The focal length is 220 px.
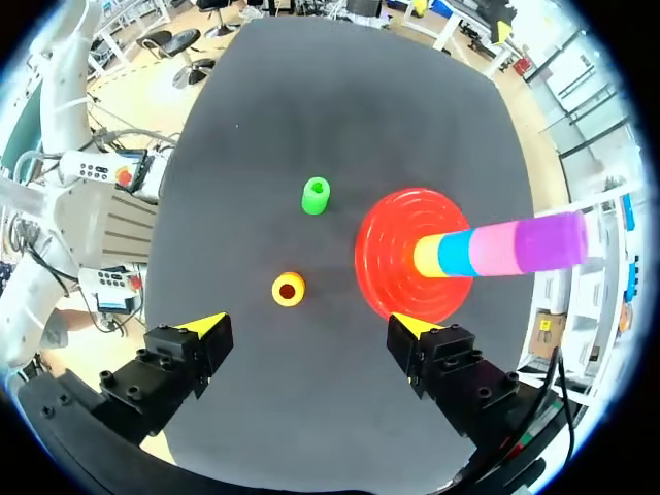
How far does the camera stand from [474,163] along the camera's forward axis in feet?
0.895

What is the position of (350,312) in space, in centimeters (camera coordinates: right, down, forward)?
(3.7, 8.2, 23.7)

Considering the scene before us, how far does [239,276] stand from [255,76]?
310 mm

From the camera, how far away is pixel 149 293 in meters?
0.225

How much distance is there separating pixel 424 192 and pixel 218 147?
272mm

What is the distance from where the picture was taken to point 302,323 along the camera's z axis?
0.233 meters

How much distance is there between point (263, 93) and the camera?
10.47 inches

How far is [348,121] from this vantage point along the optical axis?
0.266 meters

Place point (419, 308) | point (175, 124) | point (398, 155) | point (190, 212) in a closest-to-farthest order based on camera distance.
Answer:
point (419, 308) < point (190, 212) < point (398, 155) < point (175, 124)

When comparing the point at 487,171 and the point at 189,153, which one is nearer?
the point at 189,153

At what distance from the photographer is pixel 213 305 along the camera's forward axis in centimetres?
23.0

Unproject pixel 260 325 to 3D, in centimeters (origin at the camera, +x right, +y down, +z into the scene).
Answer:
(-6.5, 9.6, 23.1)

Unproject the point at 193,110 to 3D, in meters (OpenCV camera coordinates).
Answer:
(-0.196, -0.206, 0.258)

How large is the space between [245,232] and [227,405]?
23.8 centimetres

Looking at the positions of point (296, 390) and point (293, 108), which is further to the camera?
point (293, 108)

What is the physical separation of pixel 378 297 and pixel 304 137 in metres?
0.213

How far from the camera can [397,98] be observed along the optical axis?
0.913 ft

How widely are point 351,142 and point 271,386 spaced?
0.326 meters

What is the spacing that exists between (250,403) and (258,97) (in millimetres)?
429

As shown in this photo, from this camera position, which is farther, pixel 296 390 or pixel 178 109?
pixel 178 109

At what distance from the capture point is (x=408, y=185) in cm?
25.9

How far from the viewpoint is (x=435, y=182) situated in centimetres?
26.3

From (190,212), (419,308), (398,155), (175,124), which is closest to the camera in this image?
(419,308)
